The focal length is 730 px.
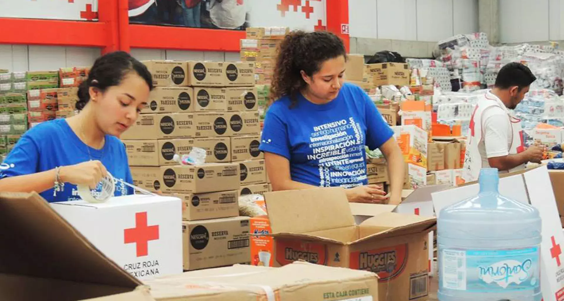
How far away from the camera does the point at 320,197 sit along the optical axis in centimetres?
195

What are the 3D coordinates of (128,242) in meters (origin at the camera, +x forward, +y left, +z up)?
(1.53, 0.32, -0.19)

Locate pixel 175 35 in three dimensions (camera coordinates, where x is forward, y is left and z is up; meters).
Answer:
(8.44, 1.24, 1.34)

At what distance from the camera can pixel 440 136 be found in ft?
23.6

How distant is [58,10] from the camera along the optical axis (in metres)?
7.70

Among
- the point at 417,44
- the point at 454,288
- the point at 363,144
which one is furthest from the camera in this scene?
the point at 417,44

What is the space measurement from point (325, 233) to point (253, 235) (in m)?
0.19

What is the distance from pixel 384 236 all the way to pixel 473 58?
1060 centimetres

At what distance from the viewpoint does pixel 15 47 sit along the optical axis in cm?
738

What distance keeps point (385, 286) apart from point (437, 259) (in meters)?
0.57

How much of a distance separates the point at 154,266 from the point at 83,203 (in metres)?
0.21

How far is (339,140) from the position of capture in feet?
8.47

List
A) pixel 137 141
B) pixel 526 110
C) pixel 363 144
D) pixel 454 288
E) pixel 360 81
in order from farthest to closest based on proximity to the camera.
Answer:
1. pixel 526 110
2. pixel 360 81
3. pixel 137 141
4. pixel 363 144
5. pixel 454 288

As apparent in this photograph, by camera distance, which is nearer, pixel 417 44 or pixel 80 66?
pixel 80 66

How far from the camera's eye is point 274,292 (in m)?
1.12

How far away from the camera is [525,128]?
9.14 meters

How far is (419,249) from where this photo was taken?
185cm

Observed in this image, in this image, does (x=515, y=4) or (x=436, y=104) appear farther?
(x=515, y=4)

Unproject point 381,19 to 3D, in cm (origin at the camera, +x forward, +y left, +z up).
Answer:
(1154, -158, 209)

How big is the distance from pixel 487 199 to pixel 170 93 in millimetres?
4156

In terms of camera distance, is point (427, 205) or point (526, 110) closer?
point (427, 205)

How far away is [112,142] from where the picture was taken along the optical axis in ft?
7.06

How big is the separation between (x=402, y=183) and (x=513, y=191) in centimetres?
94
